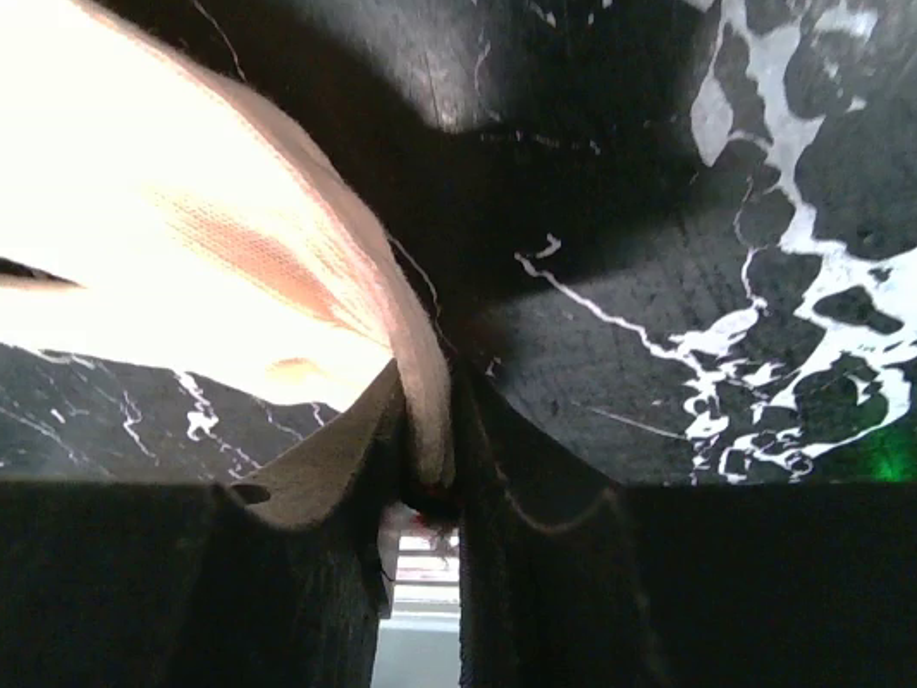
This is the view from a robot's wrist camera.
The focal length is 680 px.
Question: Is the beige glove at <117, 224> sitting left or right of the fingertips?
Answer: My answer: left.

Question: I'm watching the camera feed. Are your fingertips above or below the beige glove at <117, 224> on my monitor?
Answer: The fingertips appear below the beige glove at <117, 224> in the picture.

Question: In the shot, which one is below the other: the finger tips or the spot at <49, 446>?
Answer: In the shot, the spot at <49, 446> is below the finger tips.

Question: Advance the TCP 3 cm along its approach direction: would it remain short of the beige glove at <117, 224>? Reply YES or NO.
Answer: NO

